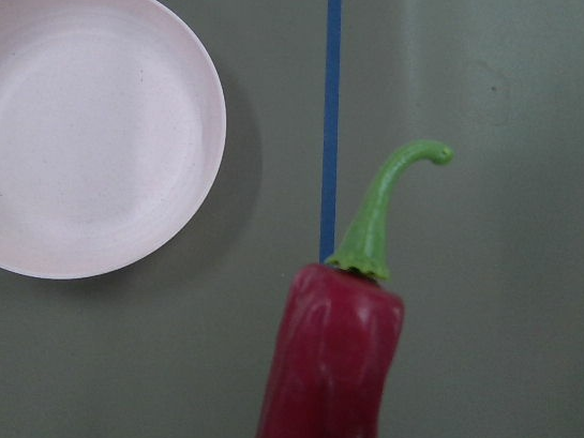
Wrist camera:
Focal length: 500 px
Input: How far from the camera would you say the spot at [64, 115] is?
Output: 33.6 centimetres or so.
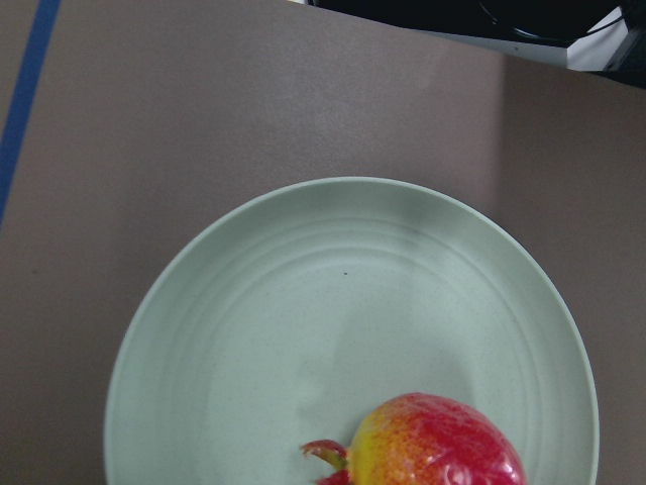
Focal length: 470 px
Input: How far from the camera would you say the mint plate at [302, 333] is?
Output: 23.9 centimetres or so.
